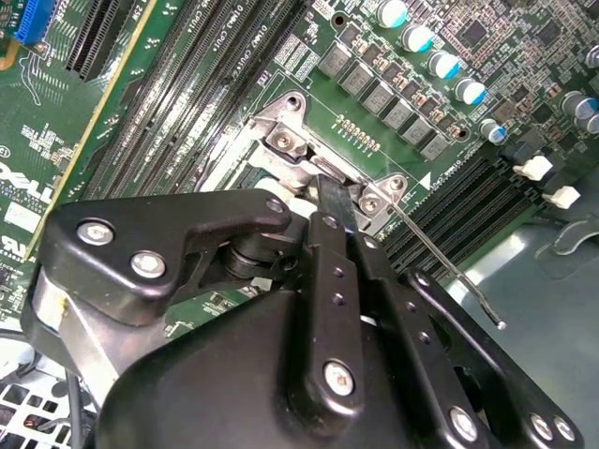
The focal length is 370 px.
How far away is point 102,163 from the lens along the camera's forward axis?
0.148 meters

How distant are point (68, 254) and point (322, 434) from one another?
5.2cm

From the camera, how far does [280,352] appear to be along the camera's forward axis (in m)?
0.070

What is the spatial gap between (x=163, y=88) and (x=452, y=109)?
10.9 centimetres

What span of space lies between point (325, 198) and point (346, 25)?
0.060 m

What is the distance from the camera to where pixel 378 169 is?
0.514ft

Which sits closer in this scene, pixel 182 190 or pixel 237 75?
pixel 237 75

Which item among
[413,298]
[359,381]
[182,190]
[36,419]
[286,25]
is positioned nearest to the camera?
[359,381]

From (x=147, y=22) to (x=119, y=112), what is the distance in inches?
1.45

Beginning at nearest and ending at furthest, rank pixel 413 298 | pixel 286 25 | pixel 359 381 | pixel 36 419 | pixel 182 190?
pixel 359 381
pixel 413 298
pixel 286 25
pixel 182 190
pixel 36 419

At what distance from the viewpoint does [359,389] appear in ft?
0.204

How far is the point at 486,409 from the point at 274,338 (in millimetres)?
59

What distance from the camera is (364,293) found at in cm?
10.6

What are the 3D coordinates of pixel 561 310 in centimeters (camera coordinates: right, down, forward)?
(10.3, 3.4, 14.5)

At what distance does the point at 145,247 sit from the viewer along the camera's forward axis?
72mm

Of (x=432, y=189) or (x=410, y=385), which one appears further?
(x=432, y=189)

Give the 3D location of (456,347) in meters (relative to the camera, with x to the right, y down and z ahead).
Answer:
(0.044, 0.035, 0.105)

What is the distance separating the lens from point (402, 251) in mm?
177

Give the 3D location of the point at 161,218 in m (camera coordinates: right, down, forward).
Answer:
(-0.030, -0.001, 0.082)

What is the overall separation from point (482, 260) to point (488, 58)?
9.5 cm

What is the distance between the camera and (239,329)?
2.78 inches

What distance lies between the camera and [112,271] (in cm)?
6.4
